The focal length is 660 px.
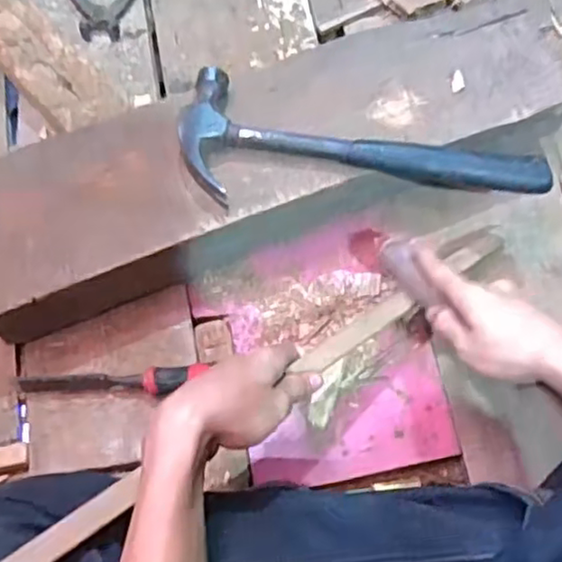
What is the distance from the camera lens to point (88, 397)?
603 millimetres

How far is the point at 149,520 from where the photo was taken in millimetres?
369

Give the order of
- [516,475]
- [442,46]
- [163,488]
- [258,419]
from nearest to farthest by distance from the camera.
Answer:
[163,488] → [258,419] → [516,475] → [442,46]

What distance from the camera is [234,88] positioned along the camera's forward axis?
648 millimetres

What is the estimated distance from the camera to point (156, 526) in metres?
0.37

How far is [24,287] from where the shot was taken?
1.826 ft

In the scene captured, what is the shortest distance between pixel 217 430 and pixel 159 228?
0.755ft

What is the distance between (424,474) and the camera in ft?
1.99

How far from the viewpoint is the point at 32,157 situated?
0.60 meters

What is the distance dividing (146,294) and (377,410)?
0.794 feet

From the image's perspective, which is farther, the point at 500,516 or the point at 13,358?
the point at 13,358

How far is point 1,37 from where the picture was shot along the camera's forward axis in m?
0.68

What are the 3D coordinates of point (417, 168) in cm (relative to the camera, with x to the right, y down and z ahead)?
(11.6, -9.5, 55.9)

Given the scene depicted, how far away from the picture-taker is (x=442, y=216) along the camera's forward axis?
0.69 m

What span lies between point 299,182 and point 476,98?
190 mm

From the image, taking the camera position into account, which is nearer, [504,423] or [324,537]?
[324,537]

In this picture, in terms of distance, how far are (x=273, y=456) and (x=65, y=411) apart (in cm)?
19.0

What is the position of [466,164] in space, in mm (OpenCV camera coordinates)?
(158, -98, 559)

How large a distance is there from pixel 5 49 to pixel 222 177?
0.27 m

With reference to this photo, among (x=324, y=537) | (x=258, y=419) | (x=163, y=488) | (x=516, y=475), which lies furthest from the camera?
(x=516, y=475)

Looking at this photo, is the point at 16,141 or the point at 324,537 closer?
the point at 324,537

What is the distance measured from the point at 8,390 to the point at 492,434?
17.38 inches

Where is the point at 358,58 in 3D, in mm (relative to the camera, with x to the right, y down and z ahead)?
(76, -216, 651)
